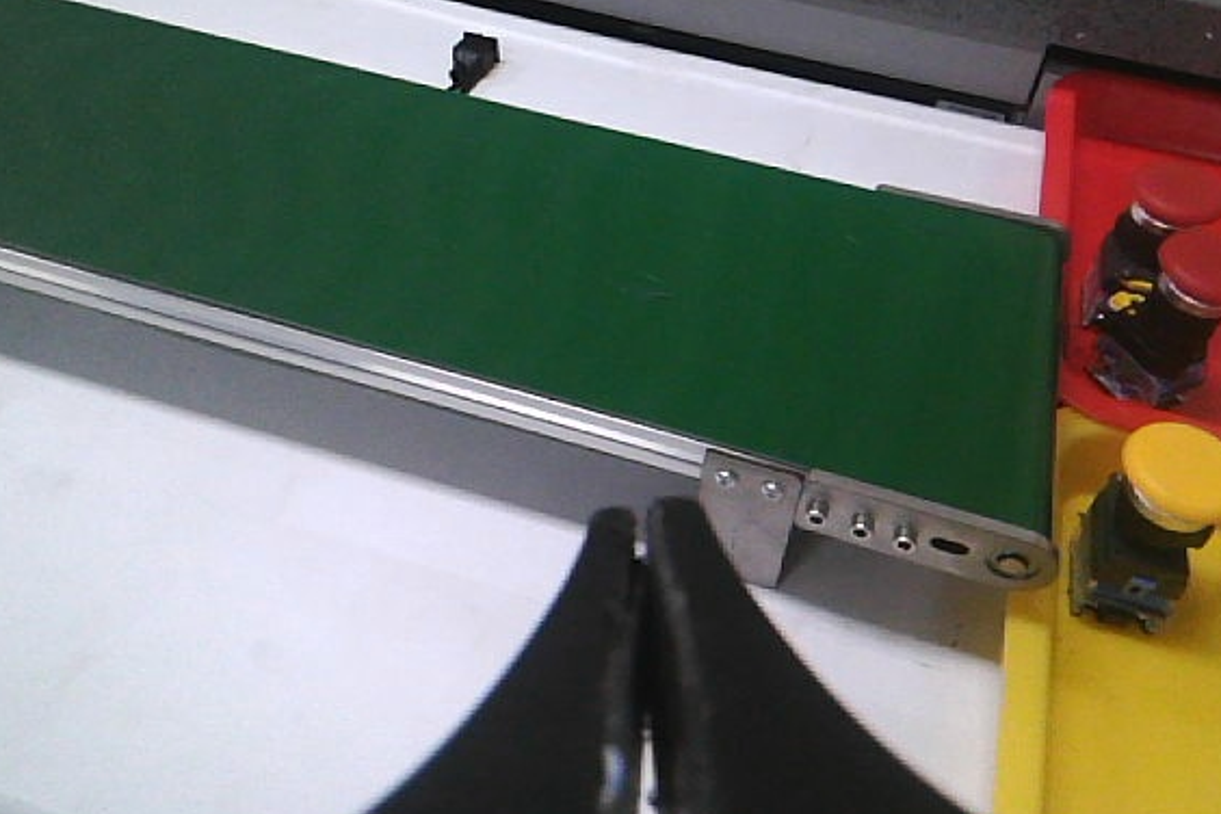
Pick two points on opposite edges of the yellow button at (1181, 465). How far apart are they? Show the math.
Physical size ~ 3.5 cm
Endpoints: (1157, 426), (1217, 523)
Size in pixels = sqrt((1217 - 1157)**2 + (523 - 426)**2) = 114 px
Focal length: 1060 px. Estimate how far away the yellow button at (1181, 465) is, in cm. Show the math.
Distance = focal length * physical size / size in pixels = 1060 * 3.5 / 114 = 32.5 cm
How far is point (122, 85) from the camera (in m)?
0.467
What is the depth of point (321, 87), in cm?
47.3
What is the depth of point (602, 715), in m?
0.074
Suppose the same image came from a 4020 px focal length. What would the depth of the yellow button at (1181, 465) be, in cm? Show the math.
Distance = focal length * physical size / size in pixels = 4020 * 3.5 / 114 = 123.4 cm
